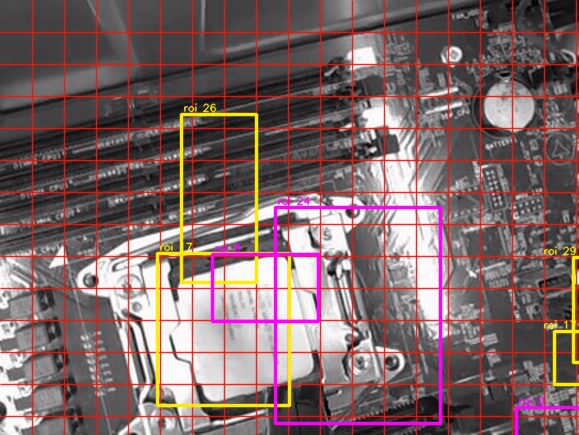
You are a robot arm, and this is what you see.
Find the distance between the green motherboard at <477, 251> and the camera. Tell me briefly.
Estimated at 21.5cm.
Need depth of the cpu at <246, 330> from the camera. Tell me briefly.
That's 19.4cm.
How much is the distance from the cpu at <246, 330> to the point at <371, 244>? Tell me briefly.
5.5cm
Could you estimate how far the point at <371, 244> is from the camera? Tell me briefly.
Its depth is about 20.9cm.
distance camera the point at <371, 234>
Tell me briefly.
The depth is 20.9cm.
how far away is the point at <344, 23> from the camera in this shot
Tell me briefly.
That's 19.9cm.
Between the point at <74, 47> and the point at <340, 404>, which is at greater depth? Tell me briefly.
Farther: the point at <340, 404>
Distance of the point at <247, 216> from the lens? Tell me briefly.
About 19.9cm.
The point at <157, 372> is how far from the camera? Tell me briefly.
Maybe 19.1cm.
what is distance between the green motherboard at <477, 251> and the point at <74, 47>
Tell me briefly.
The distance is about 15.7cm.
